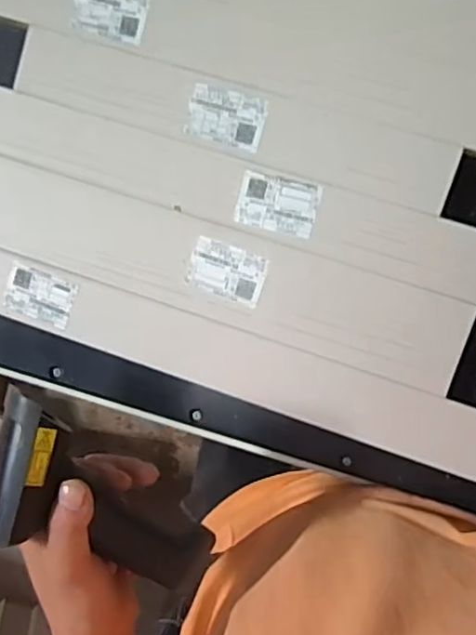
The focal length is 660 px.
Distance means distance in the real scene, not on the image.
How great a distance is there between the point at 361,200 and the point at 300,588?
0.274 m

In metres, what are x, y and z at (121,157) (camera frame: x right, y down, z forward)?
(-0.090, -0.121, 0.516)

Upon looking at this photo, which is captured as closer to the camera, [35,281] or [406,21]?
[406,21]

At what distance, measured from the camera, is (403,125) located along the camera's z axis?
48.5cm

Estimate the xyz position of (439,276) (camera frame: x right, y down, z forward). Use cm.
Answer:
(14.5, -2.8, 48.3)

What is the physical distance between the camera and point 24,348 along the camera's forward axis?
1.824 ft

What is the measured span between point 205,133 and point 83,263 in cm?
13.8

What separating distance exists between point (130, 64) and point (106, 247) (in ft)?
0.452

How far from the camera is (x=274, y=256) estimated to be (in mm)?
500

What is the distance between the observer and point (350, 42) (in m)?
0.489

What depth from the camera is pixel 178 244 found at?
20.12 inches

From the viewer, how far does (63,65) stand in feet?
1.720

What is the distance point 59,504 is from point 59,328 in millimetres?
195

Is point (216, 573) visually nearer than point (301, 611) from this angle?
No

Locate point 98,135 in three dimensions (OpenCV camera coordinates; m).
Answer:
(-0.109, -0.139, 0.522)

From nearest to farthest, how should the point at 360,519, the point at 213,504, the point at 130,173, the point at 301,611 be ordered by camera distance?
the point at 301,611, the point at 360,519, the point at 130,173, the point at 213,504

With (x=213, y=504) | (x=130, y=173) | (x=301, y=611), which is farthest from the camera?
(x=213, y=504)

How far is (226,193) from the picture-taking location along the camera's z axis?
1.655ft

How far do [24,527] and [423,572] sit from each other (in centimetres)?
23.8

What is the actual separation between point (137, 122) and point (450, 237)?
24.8 cm

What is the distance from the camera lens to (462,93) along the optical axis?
477 millimetres

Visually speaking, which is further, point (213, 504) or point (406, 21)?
point (213, 504)

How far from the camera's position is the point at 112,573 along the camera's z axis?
415mm
